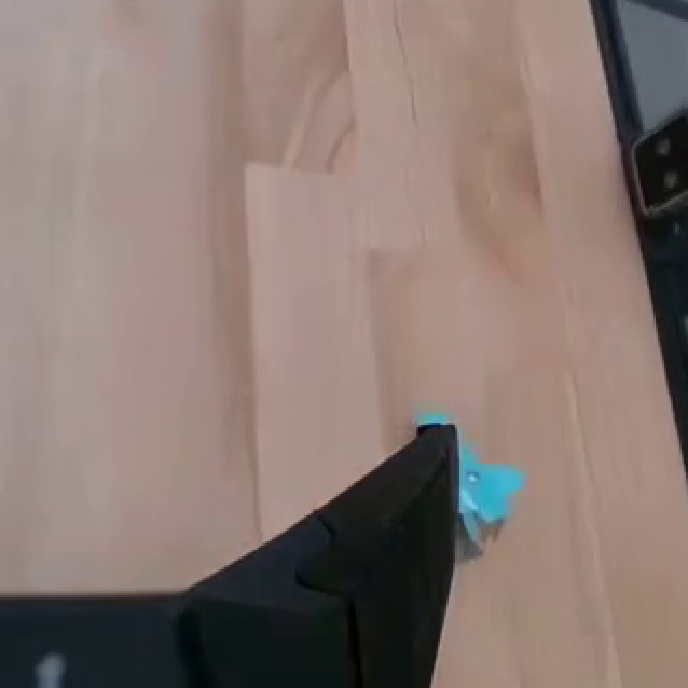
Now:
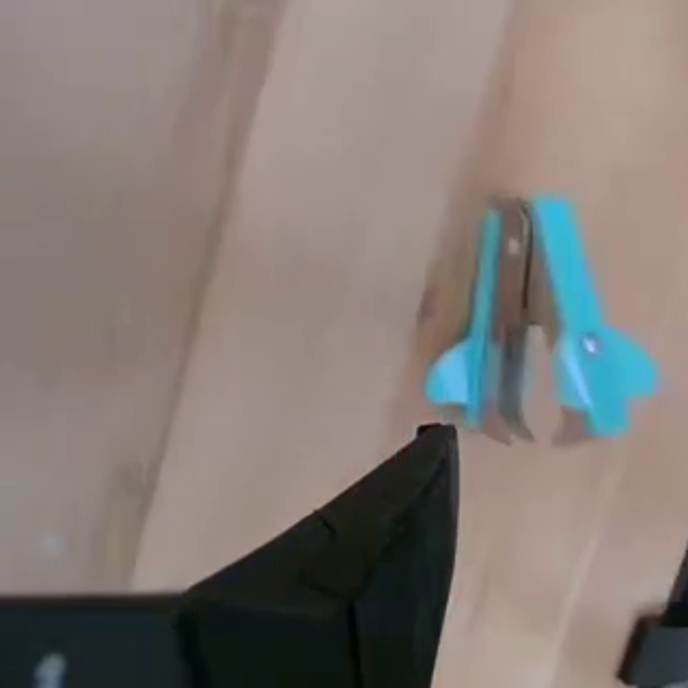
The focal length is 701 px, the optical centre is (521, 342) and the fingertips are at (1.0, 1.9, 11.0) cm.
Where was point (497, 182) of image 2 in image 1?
[406, 408]
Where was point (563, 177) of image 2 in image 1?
[451, 392]
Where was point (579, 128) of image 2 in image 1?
[447, 362]
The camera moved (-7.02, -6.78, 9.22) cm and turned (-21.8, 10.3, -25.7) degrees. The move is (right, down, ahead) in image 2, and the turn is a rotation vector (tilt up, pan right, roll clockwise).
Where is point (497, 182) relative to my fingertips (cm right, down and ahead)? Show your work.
Same point in image 1: (406, 408)
Lens distortion: small
Without the rotation = (406, 408) rotated by (21.8, -10.3, 25.7) degrees = (308, 46)
Disparity in x = 308 - 497 = -189 px
Pixels from centre = 308 - 521 = -213 px
Depth = (focal length * move right - pixels from centre * move ahead) / disparity = (701 * (-7.02) - (-213) * 9.22) / (-189) = (-4921.02 - (-1963.86)) / (-189) = -2957.16 / (-189) = 15.6 cm
Right of the camera = (x - centre x) * depth / focal length = (497 - 521) * 15.6 / 701 = -0.5 cm
Down from the camera = (y - centre y) * depth / focal length = (182 - 342) * 15.6 / 701 = -3.6 cm
From the fingertips = (right, down, depth) - fingertips = (-0.5, -3.6, 15.6) - (1.0, 1.9, 11.0) = (-1.5, -5.5, 4.6) cm
Would the fingertips close on that exact spot? no
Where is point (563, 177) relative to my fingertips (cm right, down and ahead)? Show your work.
Same point in image 1: (451, 392)
Lens distortion: small
Without the rotation = (451, 392) rotated by (21.8, -10.3, 25.7) degrees = (362, 53)
Disparity in x = 362 - 563 = -201 px
Pixels from centre = 362 - 521 = -159 px
Depth = (focal length * move right - pixels from centre * move ahead) / disparity = (701 * (-7.02) - (-159) * 9.22) / (-201) = (-4921.02 - (-1465.98)) / (-201) = -3455.04 / (-201) = 17.2 cm
Right of the camera = (x - centre x) * depth / focal length = (563 - 521) * 17.2 / 701 = 1.0 cm
Down from the camera = (y - centre y) * depth / focal length = (177 - 342) * 17.2 / 701 = -4.0 cm
From the fingertips = (right, down, depth) - fingertips = (1.0, -4.0, 17.2) - (1.0, 1.9, 11.0) = (0.0, -5.9, 6.2) cm
Would the fingertips close on that exact spot? no
